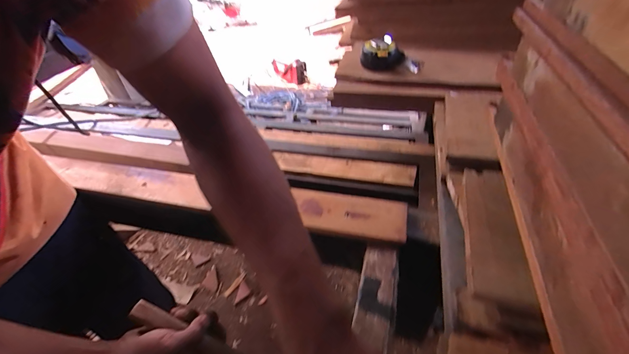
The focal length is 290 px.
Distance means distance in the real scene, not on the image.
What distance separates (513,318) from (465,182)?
16.4 centimetres

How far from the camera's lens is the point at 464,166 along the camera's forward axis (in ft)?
1.241

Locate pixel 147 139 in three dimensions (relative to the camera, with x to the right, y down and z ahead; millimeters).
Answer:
(-511, -115, 893)

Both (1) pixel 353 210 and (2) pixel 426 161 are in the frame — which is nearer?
(1) pixel 353 210

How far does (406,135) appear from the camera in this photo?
39.53 inches

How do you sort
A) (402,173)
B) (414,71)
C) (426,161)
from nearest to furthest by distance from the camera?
(414,71) → (426,161) → (402,173)

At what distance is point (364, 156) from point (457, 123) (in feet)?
0.936

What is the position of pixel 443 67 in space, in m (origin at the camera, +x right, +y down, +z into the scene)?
(0.254, -0.216, 0.574)

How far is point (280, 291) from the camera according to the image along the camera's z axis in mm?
237

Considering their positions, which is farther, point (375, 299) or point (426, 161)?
point (426, 161)

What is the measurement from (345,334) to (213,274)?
1.032 m

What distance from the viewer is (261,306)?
1043mm

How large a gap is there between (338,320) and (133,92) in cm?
184.0

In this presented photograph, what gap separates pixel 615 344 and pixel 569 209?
75 millimetres

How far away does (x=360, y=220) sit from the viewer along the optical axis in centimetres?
38.6

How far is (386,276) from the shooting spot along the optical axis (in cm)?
33.2

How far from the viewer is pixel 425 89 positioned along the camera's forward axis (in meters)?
0.537

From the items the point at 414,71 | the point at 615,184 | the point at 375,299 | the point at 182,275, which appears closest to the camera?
the point at 615,184

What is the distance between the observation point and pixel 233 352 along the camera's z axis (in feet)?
1.342

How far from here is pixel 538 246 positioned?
0.676ft

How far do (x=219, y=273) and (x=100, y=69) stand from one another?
1.336 meters

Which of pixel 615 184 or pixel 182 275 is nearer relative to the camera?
pixel 615 184

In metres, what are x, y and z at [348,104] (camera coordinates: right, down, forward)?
(0.067, -0.143, 0.570)
